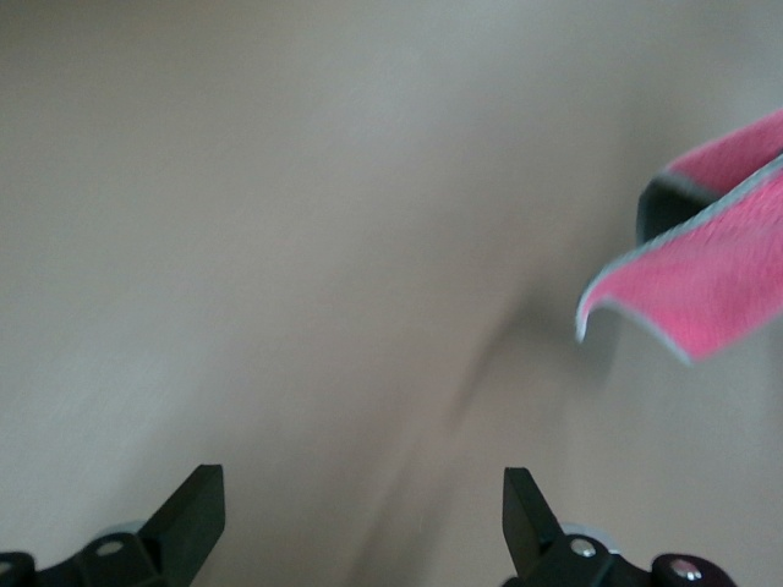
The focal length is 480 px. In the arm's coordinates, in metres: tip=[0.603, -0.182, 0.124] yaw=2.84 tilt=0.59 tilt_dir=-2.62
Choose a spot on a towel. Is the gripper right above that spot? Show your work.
Towel: pixel (700, 280)
Going straight down, the gripper lands at: (289, 472)
Error right in the image: about 0.208 m
Error up in the image: about 0.101 m
Image right, in the arm's axes = (cos(yaw), sin(yaw)) = (cos(2.84), sin(2.84)) = (-0.955, 0.297)
Image up, in the arm's axes = (-sin(yaw), cos(yaw)) = (-0.297, -0.955)
Move = error right * image right + error up * image up = 0.208 * (-0.955, 0.297) + 0.101 * (-0.297, -0.955) = (-0.229, -0.035) m
New position = tip + move = (0.603, -0.182) + (-0.229, -0.035) = (0.374, -0.217) m
Distance to move = sqrt((-0.229)^2 + (-0.035)^2) = 0.232 m
Lined up (within 0.02 m)? 0.232 >= 0.02, so no
